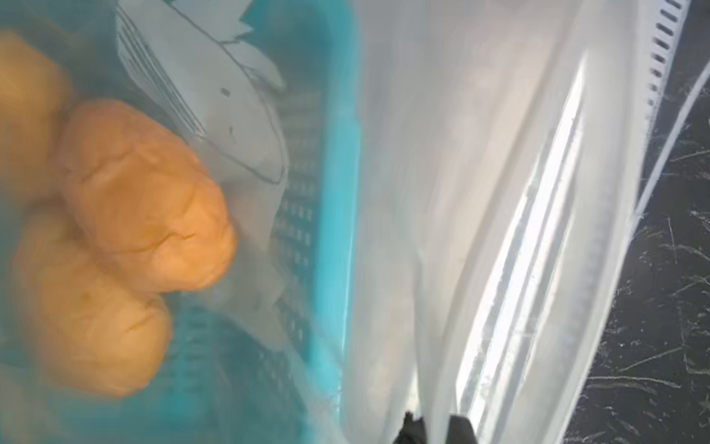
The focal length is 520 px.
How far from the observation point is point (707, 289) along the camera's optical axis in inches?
15.22

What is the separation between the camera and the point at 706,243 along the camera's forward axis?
1.252 feet

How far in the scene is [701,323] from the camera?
1.275 ft

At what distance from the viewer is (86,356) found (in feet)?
0.836

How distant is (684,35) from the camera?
359 millimetres

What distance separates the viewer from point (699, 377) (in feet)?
1.290

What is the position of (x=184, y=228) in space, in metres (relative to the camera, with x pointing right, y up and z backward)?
(-0.069, -0.001, -0.232)

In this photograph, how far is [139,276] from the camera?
242mm

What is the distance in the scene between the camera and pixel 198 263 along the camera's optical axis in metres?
0.238

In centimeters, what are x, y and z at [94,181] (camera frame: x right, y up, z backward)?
(-10.6, 1.8, -23.7)

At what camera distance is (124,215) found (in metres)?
0.233

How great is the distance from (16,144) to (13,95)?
0.070 ft

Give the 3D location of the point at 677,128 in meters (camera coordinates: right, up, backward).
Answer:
(0.254, 0.068, -0.367)
